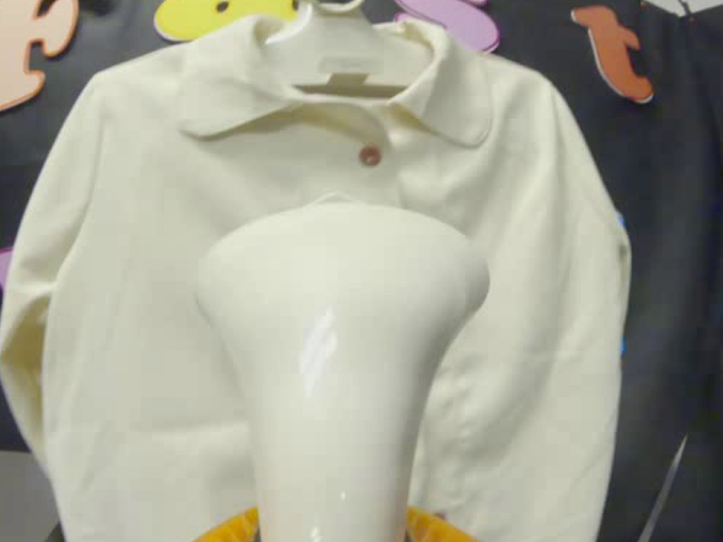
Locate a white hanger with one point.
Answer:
(333, 32)

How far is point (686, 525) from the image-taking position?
0.738m

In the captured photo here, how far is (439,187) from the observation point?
317mm

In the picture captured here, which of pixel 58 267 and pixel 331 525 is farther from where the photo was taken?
pixel 58 267

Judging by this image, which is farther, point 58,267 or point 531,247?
point 531,247

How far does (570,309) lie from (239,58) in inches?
12.11

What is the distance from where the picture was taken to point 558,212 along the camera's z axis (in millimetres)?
338

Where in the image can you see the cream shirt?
(123, 351)

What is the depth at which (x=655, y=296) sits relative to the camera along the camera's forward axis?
734 mm

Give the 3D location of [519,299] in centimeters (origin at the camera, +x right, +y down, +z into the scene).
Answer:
(11.0, 2.1, 31.7)

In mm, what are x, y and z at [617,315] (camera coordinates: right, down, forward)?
(200, 35, 330)

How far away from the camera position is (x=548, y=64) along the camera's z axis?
73.2 centimetres

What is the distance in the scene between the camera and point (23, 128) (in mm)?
535

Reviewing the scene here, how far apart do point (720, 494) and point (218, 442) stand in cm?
104.5

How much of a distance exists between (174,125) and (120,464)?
248mm

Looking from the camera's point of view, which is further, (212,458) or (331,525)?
(212,458)

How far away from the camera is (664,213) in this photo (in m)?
0.760

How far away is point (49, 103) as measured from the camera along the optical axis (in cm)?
54.2

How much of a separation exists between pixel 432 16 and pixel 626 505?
109.6cm
